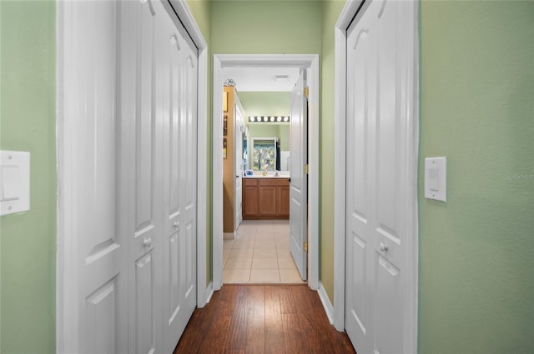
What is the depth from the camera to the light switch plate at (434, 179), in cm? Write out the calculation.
Edges: (435, 157), (435, 200)
Real span across the view ≈ 12.9 cm
Span in the image = 200 − 157 = 43 px
Focal length ≈ 260 px
Distance from the camera = focal length × real span / span in the image = 260 × 12.9 / 43 = 78.0 cm
